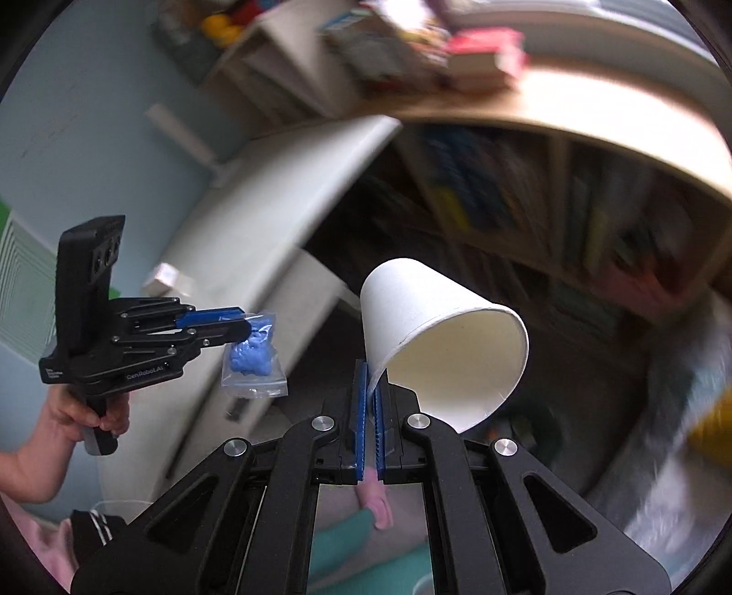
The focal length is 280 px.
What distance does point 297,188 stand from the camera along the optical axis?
0.408 metres

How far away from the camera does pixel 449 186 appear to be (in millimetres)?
568

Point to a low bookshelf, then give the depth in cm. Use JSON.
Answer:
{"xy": [526, 206], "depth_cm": 43.4}

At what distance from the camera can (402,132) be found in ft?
1.522

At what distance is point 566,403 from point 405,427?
90.2cm

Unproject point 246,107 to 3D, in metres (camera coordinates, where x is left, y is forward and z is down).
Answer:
(0.423, 0.737, -0.660)

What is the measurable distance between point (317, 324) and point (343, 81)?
48.8 cm

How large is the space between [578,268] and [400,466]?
0.611 metres

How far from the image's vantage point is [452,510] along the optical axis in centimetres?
4.7

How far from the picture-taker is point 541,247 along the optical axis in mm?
512

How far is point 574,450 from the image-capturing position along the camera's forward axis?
0.594 meters

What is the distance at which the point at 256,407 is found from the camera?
1.497 ft

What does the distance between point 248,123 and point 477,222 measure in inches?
32.16

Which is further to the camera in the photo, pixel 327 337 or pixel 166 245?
pixel 327 337

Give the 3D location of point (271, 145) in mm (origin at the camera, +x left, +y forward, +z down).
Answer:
(247, 611, -393)

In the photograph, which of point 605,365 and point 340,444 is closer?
point 340,444

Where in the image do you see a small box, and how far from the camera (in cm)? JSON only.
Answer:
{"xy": [167, 277], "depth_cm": 51.0}

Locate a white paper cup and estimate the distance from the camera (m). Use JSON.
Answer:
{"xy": [439, 339], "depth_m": 0.159}

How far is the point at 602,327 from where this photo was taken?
21.97 inches

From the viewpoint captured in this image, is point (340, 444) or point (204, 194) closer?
point (340, 444)
